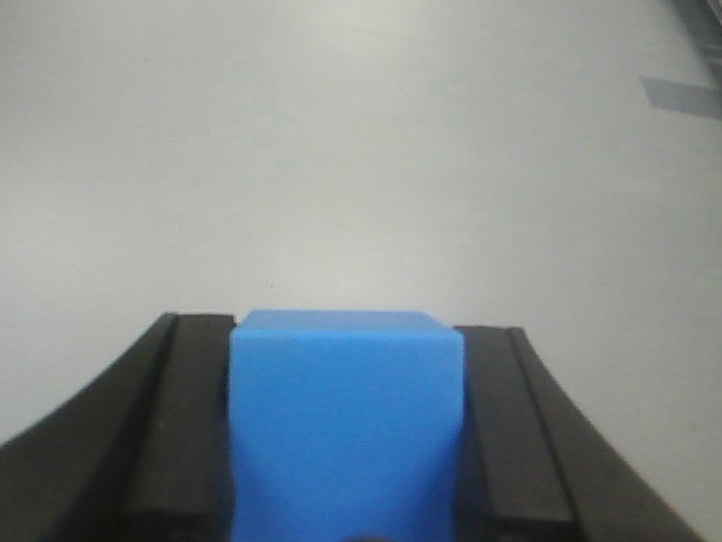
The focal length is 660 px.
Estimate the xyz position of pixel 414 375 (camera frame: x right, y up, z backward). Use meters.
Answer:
(0.007, -0.015, -0.095)

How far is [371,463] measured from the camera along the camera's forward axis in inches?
3.84

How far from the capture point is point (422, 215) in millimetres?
1437

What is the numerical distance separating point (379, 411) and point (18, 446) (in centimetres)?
4.6

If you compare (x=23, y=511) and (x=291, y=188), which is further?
(x=291, y=188)

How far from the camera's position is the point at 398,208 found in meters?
1.43

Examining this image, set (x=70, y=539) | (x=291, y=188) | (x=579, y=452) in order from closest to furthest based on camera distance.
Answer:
(x=70, y=539) → (x=579, y=452) → (x=291, y=188)

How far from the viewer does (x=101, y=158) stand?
131.8cm

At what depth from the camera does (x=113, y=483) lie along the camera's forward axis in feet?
0.25

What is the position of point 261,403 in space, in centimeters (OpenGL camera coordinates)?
(-1.4, -1.9, -9.4)

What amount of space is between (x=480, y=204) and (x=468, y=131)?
0.24 metres

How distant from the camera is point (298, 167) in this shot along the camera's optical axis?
4.701 feet

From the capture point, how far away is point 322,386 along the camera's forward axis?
9.5cm

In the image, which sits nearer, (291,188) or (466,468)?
(466,468)

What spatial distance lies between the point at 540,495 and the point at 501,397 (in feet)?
0.06

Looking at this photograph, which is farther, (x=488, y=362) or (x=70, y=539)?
(x=488, y=362)

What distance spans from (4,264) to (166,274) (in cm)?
26.9

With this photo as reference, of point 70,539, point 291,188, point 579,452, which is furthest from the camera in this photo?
point 291,188

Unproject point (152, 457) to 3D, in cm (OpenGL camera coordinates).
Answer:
(-2.5, -2.2, -8.1)

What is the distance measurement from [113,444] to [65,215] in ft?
4.12

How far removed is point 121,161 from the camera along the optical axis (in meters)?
1.33

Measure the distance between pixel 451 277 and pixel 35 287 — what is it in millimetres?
770

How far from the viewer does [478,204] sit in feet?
4.95
